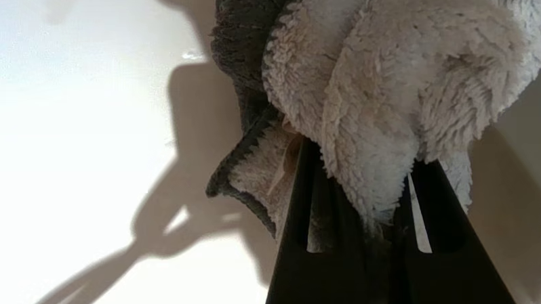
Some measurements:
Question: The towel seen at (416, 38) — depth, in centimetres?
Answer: 8.2 cm

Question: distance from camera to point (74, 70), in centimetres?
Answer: 15.1 cm

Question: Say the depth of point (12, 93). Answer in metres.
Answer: 0.152 m

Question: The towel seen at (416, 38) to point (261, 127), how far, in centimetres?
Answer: 5.3 cm

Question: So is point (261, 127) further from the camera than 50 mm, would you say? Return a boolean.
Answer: true

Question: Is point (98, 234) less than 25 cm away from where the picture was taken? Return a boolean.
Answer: true

